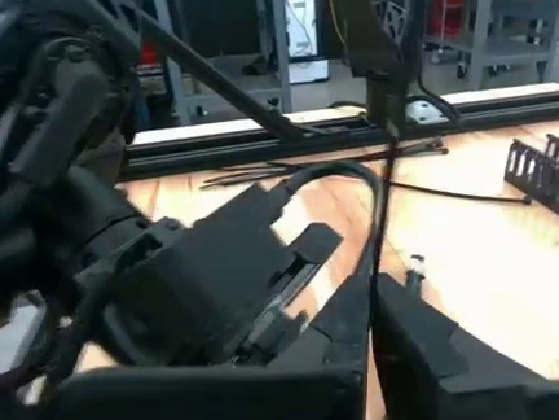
Input: i need the depth for point (500, 336)
(Unit: cm)
Output: Point (500, 336) lies at roughly 25.4 cm from the camera.
Input: depth of point (460, 0)
(Unit: cm)
Output: The estimated depth of point (460, 0) from the camera is 319.8 cm.
Input: how far away is point (460, 0) from point (409, 307)
(Unit: cm)
Output: In the real scene, point (409, 307) and point (460, 0) are separated by 381.6 cm, point to point.
Input: What's the depth to point (347, 108) (cm)?
Output: From where the picture was taken, point (347, 108) is about 65.4 cm away.
Input: What's the camera depth reading for point (347, 121) (cm)?
Output: Point (347, 121) is at a depth of 57.2 cm.
Input: Camera distance of point (448, 293) (cm)?
Output: The camera's distance to point (448, 293) comes out to 29.4 cm.
